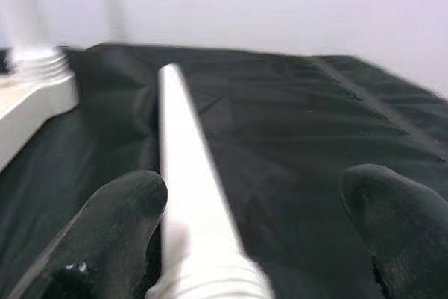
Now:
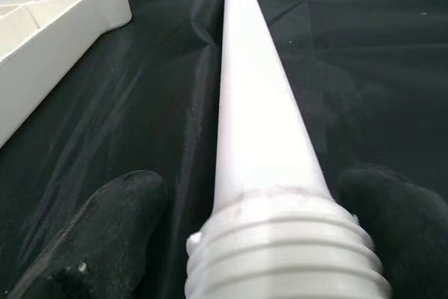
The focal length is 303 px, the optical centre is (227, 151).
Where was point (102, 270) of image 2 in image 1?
on the gripper
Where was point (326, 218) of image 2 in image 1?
[244, 268]
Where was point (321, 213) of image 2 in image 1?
[242, 266]
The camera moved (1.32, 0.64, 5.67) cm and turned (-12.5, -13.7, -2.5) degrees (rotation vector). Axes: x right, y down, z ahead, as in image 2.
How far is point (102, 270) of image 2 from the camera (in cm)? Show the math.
Match in image 1: it moves with the camera, so can't triangulate
Estimated depth ≈ 6.0 cm
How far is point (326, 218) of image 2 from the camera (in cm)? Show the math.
Match in image 1: (244, 268)
Lens distortion: small
Corrected for the turn = (244, 268) rotated by (12.5, 13.7, 2.5) degrees = (312, 202)
Parallax in y = 202 - 218 = -16 px
Pixels from centre = 202 - 151 = 51 px
Depth = (focal length * move down - pixels from centre * move ahead) / parallax = (303 * 0.64 - 51 * 5.67) / (-16) = (193.92 - 289.17) / (-16) = -95.25 / (-16) = 6.0 cm
